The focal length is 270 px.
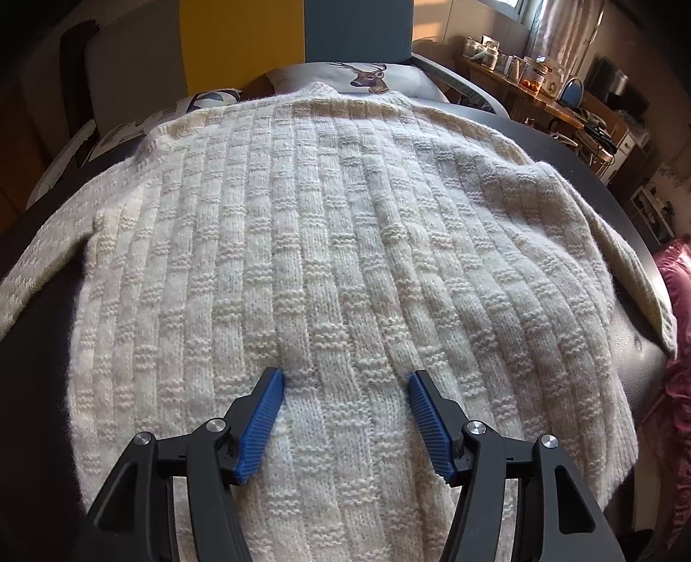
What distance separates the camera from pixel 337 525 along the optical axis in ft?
0.27

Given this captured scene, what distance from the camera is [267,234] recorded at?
0.15 meters

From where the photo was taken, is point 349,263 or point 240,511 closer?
point 240,511

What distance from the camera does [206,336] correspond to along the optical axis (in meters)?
0.11

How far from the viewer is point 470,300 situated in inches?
5.14

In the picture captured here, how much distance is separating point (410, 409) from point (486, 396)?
0.130 feet

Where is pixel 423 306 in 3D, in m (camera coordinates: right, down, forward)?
(0.040, 0.002, 0.130)

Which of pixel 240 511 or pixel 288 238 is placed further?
pixel 288 238

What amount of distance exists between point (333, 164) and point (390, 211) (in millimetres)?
67

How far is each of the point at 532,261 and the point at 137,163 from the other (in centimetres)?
35.2

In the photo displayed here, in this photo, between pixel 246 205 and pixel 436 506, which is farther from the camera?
pixel 246 205

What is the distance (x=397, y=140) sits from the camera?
0.21 meters

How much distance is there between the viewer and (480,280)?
13.7 centimetres

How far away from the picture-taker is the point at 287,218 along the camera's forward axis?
0.15 metres

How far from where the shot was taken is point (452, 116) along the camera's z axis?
24.7cm

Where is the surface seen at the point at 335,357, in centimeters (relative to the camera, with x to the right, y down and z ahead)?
(-0.4, 2.4, 11.6)

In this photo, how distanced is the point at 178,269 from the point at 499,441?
168 millimetres

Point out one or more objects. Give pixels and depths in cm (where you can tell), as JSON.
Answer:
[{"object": "pink cloth", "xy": [680, 389]}, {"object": "cream knitted sweater", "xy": [328, 242], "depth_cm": 14.7}, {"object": "deer-print cushion", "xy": [367, 76], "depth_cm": 51.0}, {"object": "dark table", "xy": [559, 155]}]
